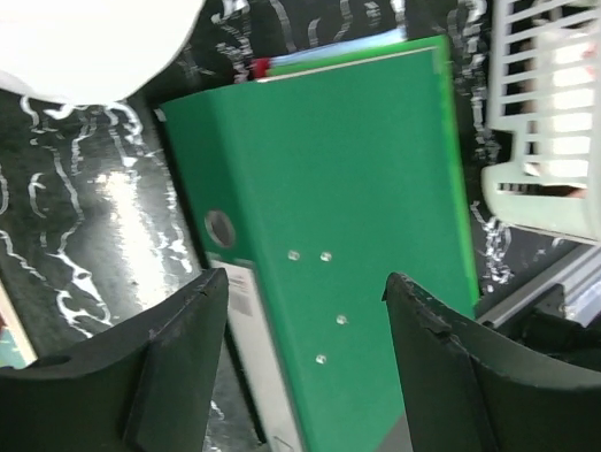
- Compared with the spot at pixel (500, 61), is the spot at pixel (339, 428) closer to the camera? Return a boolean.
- True
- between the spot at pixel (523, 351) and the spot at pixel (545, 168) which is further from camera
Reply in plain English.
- Between the spot at pixel (523, 351) and the spot at pixel (545, 168), the object deeper in the scene is the spot at pixel (545, 168).
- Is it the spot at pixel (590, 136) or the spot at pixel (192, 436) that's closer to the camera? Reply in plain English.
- Of the spot at pixel (192, 436) and the spot at pixel (590, 136), the one nearer the lens is the spot at pixel (192, 436).
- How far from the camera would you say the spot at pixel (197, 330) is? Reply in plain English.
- The depth of the spot at pixel (197, 330) is 10.9 cm.
